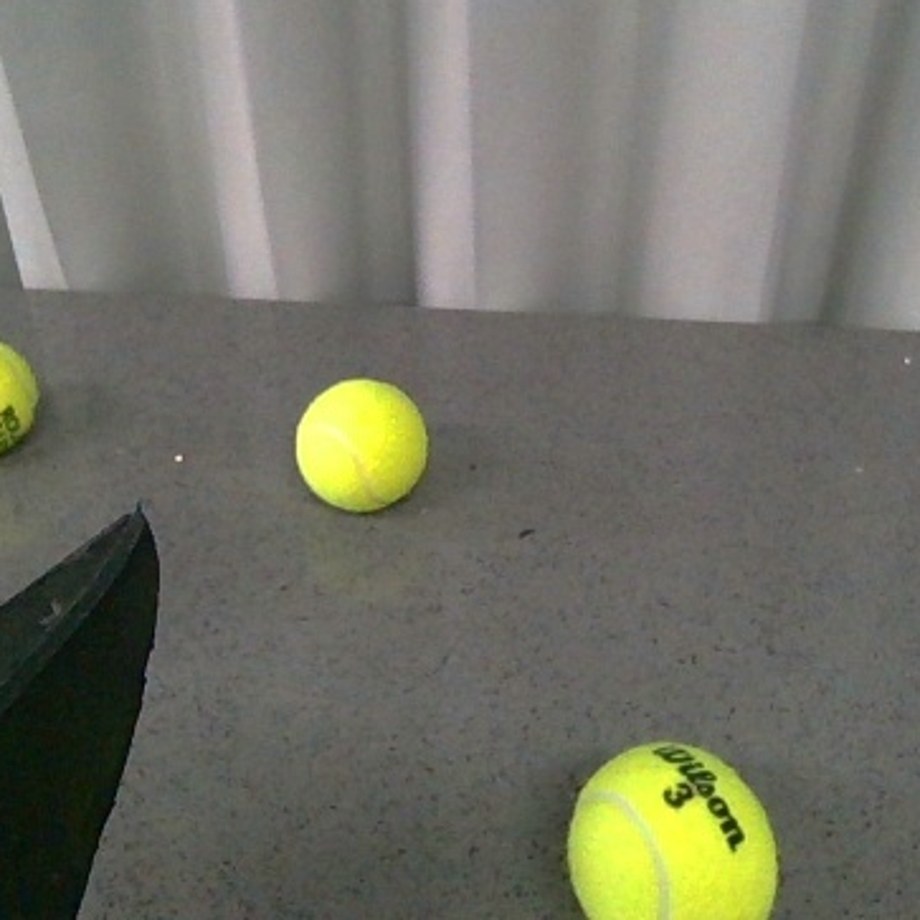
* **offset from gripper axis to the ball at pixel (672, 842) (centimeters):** 5 to the right, 21 down
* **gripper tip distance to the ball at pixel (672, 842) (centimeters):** 24
